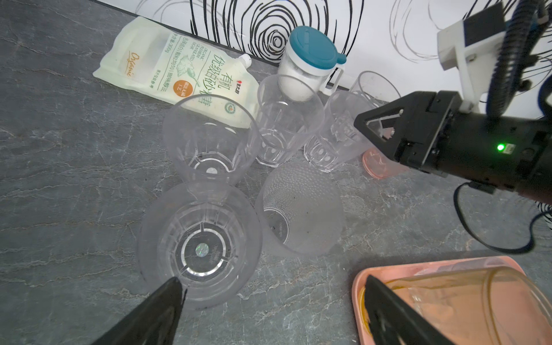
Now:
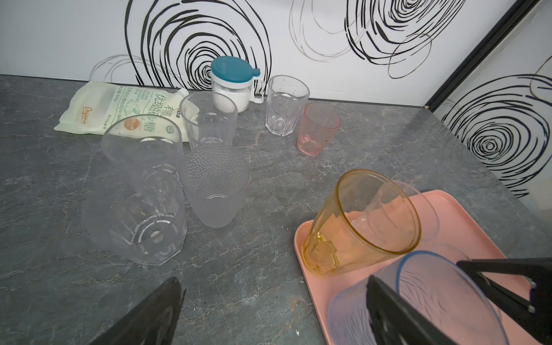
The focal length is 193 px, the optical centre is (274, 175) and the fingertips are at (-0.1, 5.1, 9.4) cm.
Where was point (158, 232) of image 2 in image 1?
[204, 244]
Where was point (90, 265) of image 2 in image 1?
[124, 272]
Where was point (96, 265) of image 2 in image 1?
[130, 272]
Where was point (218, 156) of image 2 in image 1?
[299, 176]
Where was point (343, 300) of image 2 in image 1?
out of view
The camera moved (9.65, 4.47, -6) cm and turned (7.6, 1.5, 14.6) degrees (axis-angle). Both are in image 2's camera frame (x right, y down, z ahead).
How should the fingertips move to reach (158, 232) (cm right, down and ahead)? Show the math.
Same point in image 1: (204, 244)
Lens distortion: small
Without the rotation = (204, 244) rotated by (-7.6, -1.5, -14.6) degrees = (218, 293)
Parallax in y = 293 − 232 = 61 px
Pixels from centre = 293 − 175 = 118 px
Depth = (focal length × move down − pixels from centre × move ahead) / parallax = (193 × 4.47 − 118 × (-6)) / 61 = (862.71 − (-708)) / 61 = 1570.71 / 61 = 25.7 cm
Right of the camera ≈ -15.5 cm
Down from the camera ≈ 7.0 cm
From the fingertips = (right, down, depth) − fingertips = (-15.5, 7.0, 25.7) − (-0.1, 5.1, 9.4) = (-15.4, 1.9, 16.3) cm
Between the fingers? no
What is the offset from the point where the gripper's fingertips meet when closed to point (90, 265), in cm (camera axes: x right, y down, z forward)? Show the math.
Same point in image 1: (124, 272)
Lens distortion: small
Without the rotation = (124, 272) rotated by (-7.6, -1.5, -14.6) degrees = (137, 350)
Parallax in y = 350 − 265 = 85 px
Pixels from centre = 350 − 175 = 175 px
Depth = (focal length × move down − pixels from centre × move ahead) / parallax = (193 × 4.47 − 175 × (-6)) / 85 = (862.71 − (-1050)) / 85 = 1912.71 / 85 = 22.5 cm
Right of the camera ≈ -21.4 cm
Down from the camera ≈ 9.8 cm
From the fingertips = (right, down, depth) − fingertips = (-21.4, 9.8, 22.5) − (-0.1, 5.1, 9.4) = (-21.3, 4.7, 13.1) cm
Between the fingers? no
